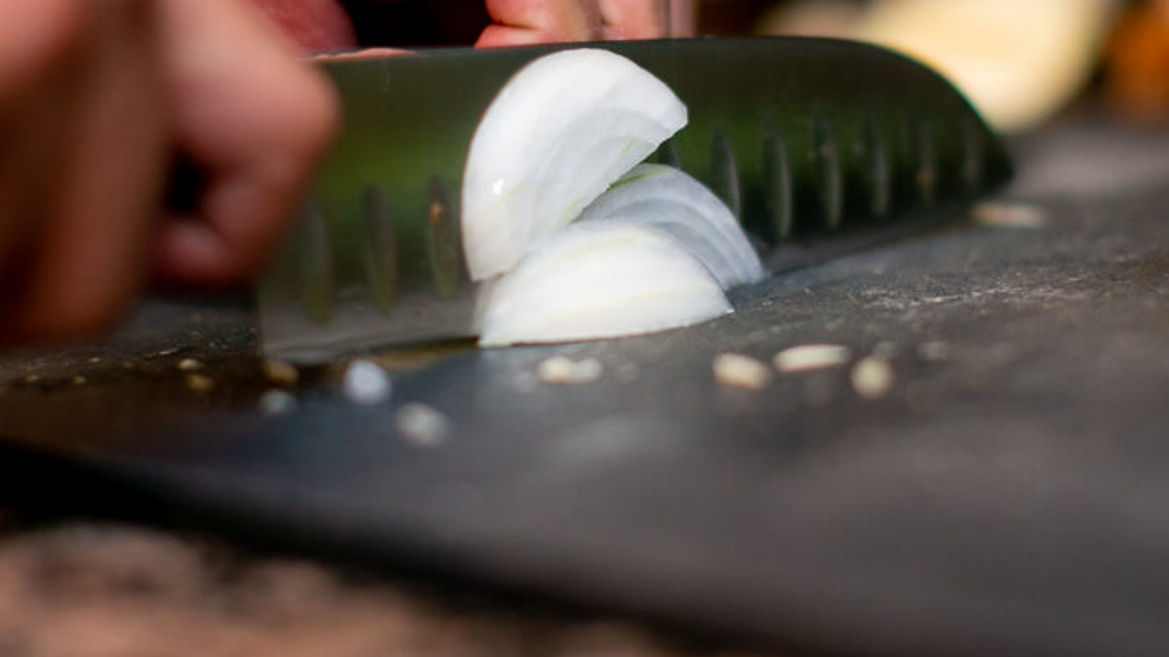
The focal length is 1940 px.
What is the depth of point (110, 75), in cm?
24.8
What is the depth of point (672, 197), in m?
0.374
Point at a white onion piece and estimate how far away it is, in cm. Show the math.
Pixel: (597, 289)
Edges: (479, 302), (709, 274)
Apparent size = √((709 - 479)² + (302 - 274)²) = 232 px
Actual size ≈ 4.2 cm
Distance from the camera = focal length × actual size / apparent size = 1940 × 4.2 / 232 = 35.1 cm
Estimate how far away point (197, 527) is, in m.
0.270
